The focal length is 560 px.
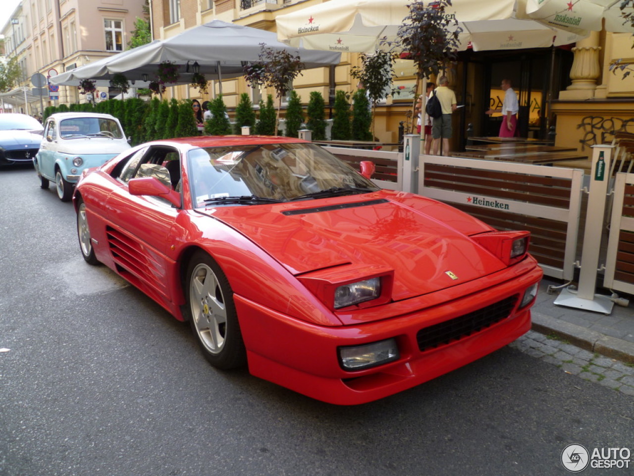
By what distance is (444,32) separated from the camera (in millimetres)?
6891

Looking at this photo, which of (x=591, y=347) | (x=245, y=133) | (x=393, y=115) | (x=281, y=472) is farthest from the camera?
(x=393, y=115)

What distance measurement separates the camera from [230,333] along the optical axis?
3.16 m

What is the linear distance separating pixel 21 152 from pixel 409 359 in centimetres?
1668

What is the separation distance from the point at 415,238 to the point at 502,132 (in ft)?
31.4

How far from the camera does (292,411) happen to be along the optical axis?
2986 millimetres

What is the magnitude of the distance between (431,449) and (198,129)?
12.7 meters

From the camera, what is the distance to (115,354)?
375 centimetres

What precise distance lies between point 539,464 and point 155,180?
2.94 m

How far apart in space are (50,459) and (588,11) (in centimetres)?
646

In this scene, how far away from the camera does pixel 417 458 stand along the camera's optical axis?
2.55 metres

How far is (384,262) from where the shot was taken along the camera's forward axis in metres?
2.97

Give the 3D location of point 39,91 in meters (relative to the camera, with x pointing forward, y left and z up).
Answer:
(23.97, 11.95, 6.31)

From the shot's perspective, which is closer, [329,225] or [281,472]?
[281,472]

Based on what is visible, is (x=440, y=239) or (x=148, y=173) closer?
(x=440, y=239)

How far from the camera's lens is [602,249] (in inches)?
208

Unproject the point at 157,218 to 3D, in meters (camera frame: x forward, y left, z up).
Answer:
(3.96, 1.14, 0.14)

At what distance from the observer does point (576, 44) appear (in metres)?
10.4

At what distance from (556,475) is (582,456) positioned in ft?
0.76

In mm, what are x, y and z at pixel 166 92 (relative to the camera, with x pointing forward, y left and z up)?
(28609, 7760, 7455)

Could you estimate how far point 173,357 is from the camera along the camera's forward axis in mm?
3682

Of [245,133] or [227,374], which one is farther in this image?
[245,133]

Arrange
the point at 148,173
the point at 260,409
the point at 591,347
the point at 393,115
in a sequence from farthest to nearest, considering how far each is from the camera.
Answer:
the point at 393,115 > the point at 148,173 > the point at 591,347 > the point at 260,409
